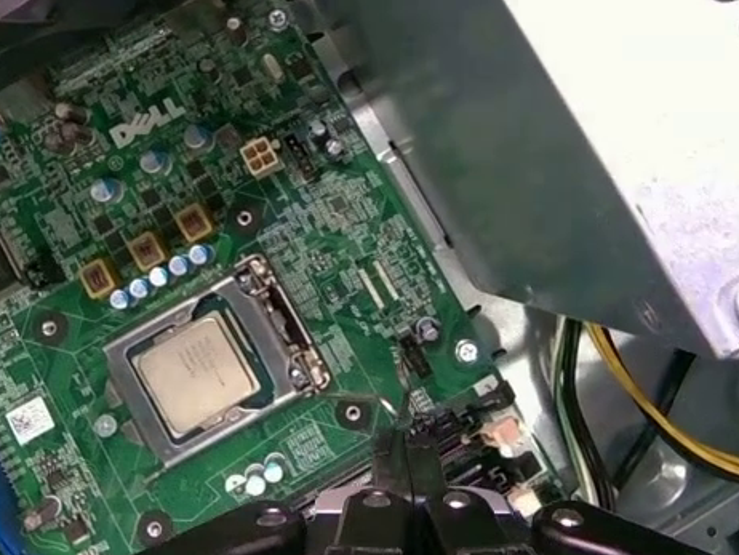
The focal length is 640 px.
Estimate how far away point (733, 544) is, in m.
0.215
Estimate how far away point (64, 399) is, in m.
0.210
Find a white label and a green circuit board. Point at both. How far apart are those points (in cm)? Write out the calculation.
White label: pixel (31, 419), depth ≈ 20.9 cm
Green circuit board: pixel (331, 227), depth ≈ 21.8 cm
Gap across the image ≈ 11.8 cm
Depth gap = 21.8 - 20.9 = 0.9 cm
Distance = √(gap across the image² + depth gap²) = √(11.8² + 0.9²) = 11.8 cm
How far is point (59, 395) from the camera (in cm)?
21.0
